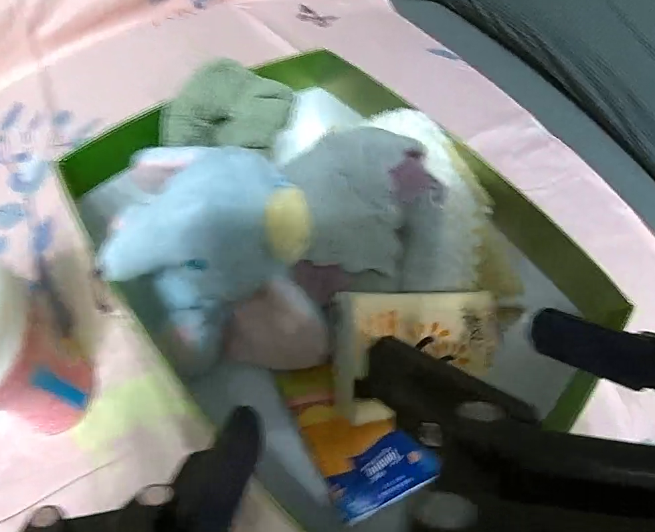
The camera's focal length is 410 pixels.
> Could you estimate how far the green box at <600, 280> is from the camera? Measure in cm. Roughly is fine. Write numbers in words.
Twenty centimetres.
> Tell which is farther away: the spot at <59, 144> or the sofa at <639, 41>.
The sofa at <639, 41>.
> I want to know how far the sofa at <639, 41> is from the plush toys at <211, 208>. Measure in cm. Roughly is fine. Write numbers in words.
Sixty-three centimetres.
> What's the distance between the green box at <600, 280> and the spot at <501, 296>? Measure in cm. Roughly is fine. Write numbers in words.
Seven centimetres.
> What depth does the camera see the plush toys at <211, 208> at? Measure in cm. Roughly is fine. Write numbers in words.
Fifteen centimetres.
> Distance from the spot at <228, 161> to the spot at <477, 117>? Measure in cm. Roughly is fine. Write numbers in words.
Thirty-three centimetres.
